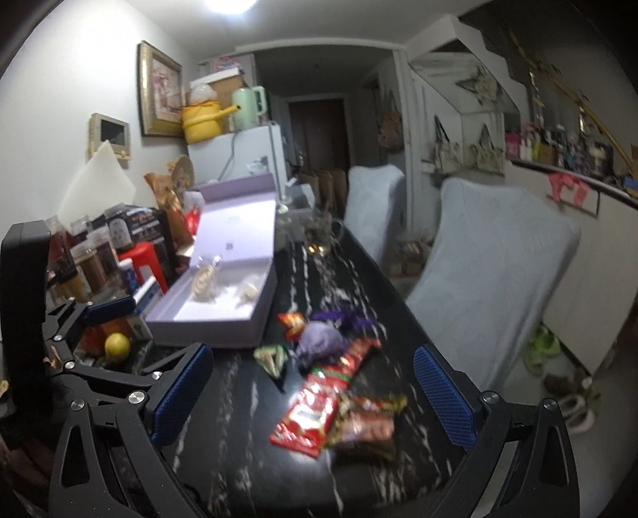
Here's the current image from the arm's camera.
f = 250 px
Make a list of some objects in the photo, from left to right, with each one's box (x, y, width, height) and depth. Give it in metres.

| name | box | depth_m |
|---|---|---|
| brown wrapped snack | [144, 173, 49, 75] | 0.543 |
| lavender gift box | [146, 173, 132, 175] | 0.602 |
| yellow pot | [181, 101, 60, 43] | 0.974 |
| red snack packet | [185, 208, 16, 28] | 0.739 |
| green electric kettle | [232, 86, 36, 45] | 1.030 |
| green wrapped candy | [254, 345, 33, 34] | 0.326 |
| red snack packet | [270, 338, 111, 120] | 0.237 |
| glass cup | [274, 204, 17, 48] | 0.689 |
| red snack packet | [277, 312, 30, 30] | 0.381 |
| purple wrapped candy | [295, 322, 55, 48] | 0.331 |
| glass cup | [304, 212, 28, 45] | 0.636 |
| purple wrapped candy | [311, 307, 66, 27] | 0.392 |
| brown wrapped snack | [326, 393, 81, 68] | 0.202 |
| gray covered chair | [344, 165, 61, 100] | 0.896 |
| gray covered chair | [407, 178, 173, 212] | 0.444 |

